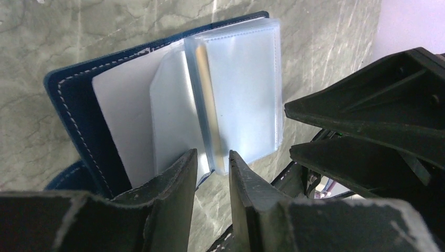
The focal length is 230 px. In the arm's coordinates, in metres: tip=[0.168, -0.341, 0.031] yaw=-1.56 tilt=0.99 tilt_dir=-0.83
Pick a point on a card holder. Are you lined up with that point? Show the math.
Card holder: pixel (73, 105)
Spot straight below the gripper: (209, 152)
Offset right in the picture ≈ -0.070 m
Offset up in the picture ≈ 0.041 m
Picture right, in the arm's axes = (cos(yaw), sin(yaw)) = (cos(-1.56), sin(-1.56)) = (0.011, -1.000)
Picture up, in the arm's axes = (-sin(yaw), cos(yaw)) = (1.000, 0.011)
Move = offset right × picture right + offset up × picture up = -0.070 × (0.011, -1.000) + 0.041 × (1.000, 0.011) = (0.040, 0.070) m
New position = tip + move = (0.168, -0.341) + (0.040, 0.070) = (0.208, -0.271) m
Distance to move = √(0.040² + 0.070²) = 0.081 m
Lined up (within 0.02 m)? 0.081 ≥ 0.02, so no
